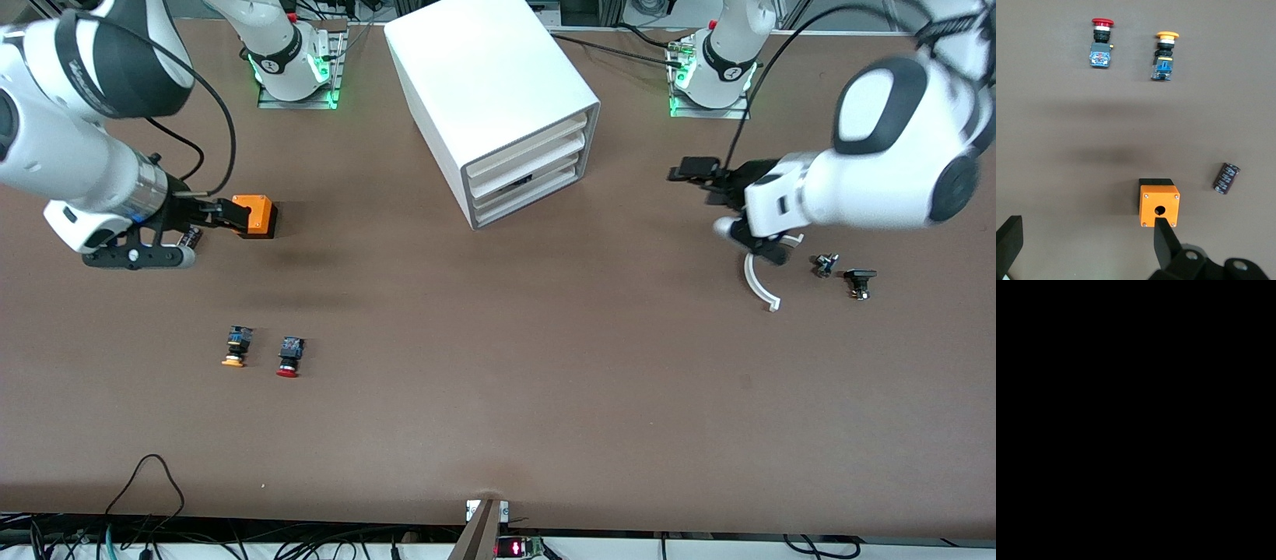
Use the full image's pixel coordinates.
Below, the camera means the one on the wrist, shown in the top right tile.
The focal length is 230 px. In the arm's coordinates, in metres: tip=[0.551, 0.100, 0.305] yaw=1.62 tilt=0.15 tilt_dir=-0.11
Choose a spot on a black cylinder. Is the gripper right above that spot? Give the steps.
Black cylinder: at (1226, 177)
Where the gripper would land: (1101, 130)
Error right in the picture ≈ 0.256 m
Error up in the picture ≈ -0.098 m
Picture right, in the arm's axes = (cos(yaw), sin(yaw)) = (cos(1.62), sin(1.62)) = (-0.049, 0.999)
Picture up, in the arm's axes = (-sin(yaw), cos(yaw)) = (-0.999, -0.049)
Move = error right * picture right + error up * picture up = 0.256 * (-0.049, 0.999) + (-0.098) * (-0.999, -0.049) = (0.085, 0.261) m
Goal = tip + move = (0.551, 0.100) + (0.085, 0.261) = (0.636, 0.361) m
Distance to move = sqrt(0.085^2 + 0.261^2) = 0.274 m
Lined up (within 0.02 m)? 0.274 >= 0.02, so no
